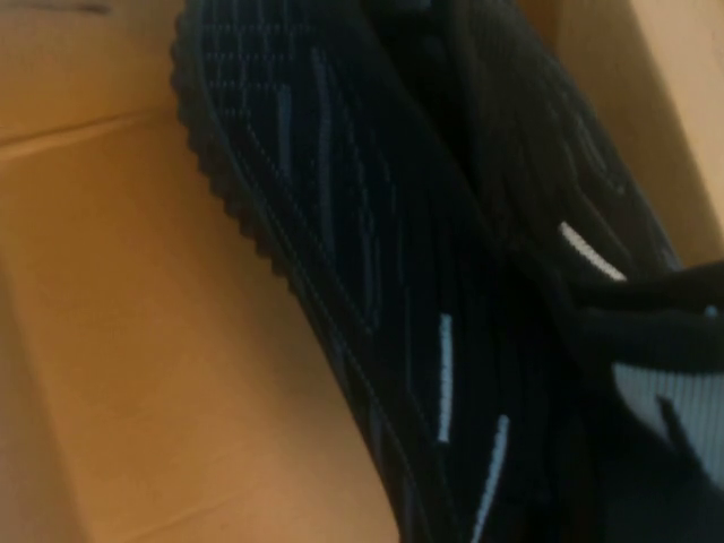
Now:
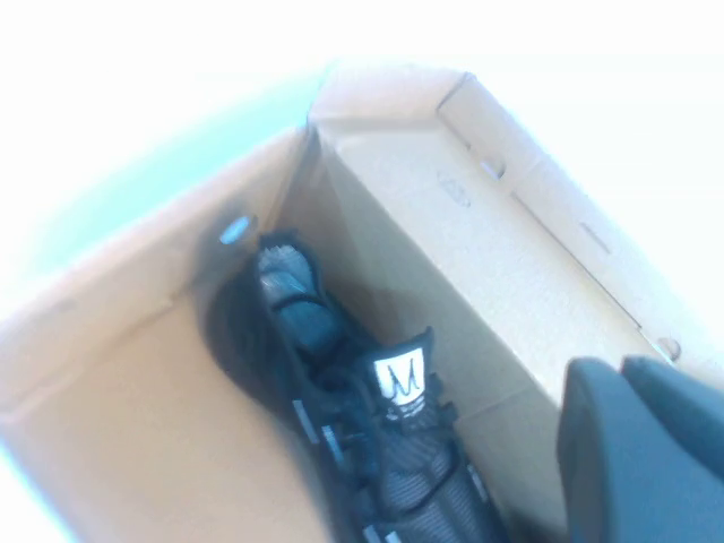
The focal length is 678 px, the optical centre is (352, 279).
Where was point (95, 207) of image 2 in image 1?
out of view
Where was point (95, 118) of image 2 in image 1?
out of view
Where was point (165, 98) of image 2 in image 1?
out of view
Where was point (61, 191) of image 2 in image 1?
out of view
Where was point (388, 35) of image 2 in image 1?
out of view
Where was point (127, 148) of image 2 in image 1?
out of view
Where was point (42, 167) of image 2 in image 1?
out of view
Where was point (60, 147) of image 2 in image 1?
out of view
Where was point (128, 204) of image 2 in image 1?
out of view
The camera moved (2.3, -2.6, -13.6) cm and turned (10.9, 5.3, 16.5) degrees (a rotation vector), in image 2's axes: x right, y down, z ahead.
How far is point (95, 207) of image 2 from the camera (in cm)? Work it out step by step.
Match in image 1: out of view, so can't triangulate
Depth by eye ≈ 47.2 cm
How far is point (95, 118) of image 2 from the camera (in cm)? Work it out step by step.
Match in image 1: out of view, so can't triangulate
Depth by eye ≈ 49.3 cm
